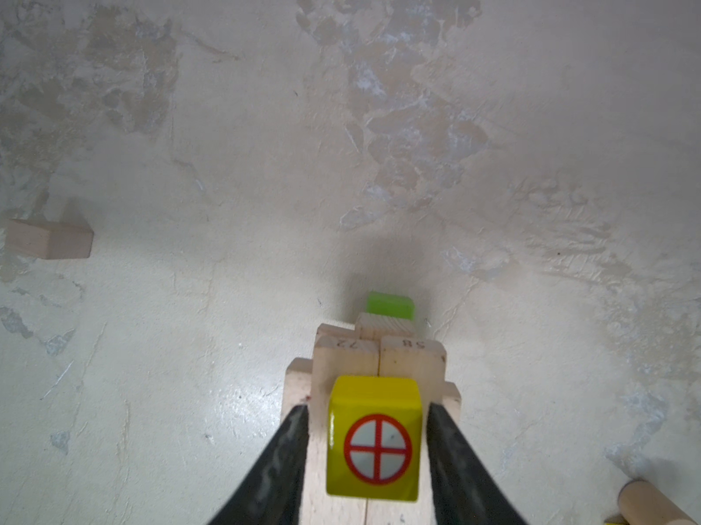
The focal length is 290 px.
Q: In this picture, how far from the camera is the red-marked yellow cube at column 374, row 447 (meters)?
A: 0.091m
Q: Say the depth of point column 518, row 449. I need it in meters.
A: 0.204m
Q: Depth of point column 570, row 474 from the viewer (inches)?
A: 7.9in
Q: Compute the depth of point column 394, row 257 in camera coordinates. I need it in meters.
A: 0.208m
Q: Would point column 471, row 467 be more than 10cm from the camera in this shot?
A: no
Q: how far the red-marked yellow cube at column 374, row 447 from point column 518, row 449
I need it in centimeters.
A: 17.4cm
